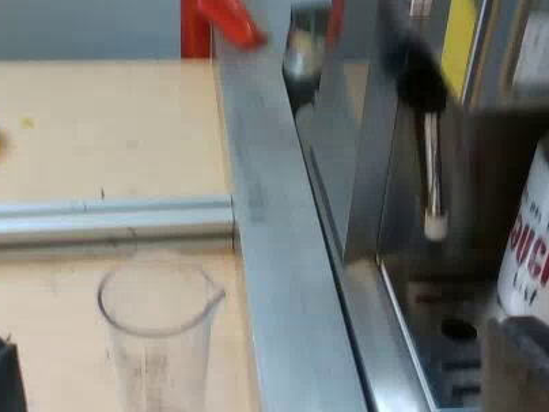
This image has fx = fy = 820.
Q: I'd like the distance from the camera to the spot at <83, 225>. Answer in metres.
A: 0.535 m
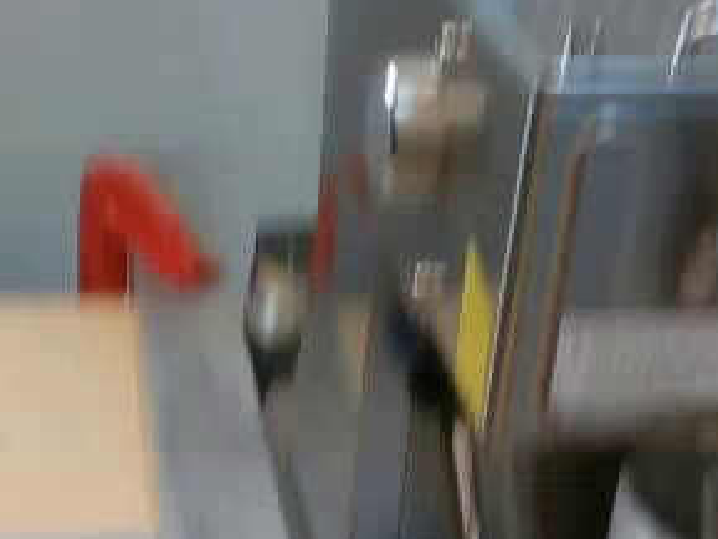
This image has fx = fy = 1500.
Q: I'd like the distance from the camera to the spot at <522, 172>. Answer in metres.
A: 0.336 m
